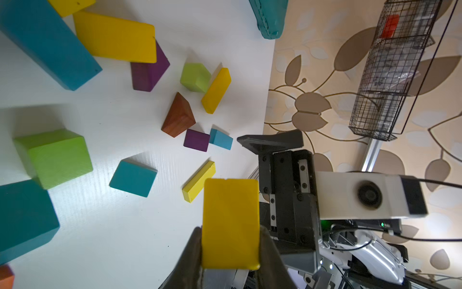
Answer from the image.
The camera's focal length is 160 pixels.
In the wrist view, how should the gripper be shifted to sit in line with the narrow teal bar at [39, 37]?
Adjust 12.7 cm left and 9.9 cm up.
What's the straight-line gap from fingertip to the green cube at [53, 153]?
I estimate 13.3 cm.
Depth to the narrow teal bar at [39, 37], please.
The camera is 10.7 cm from the narrow teal bar at [39, 37].
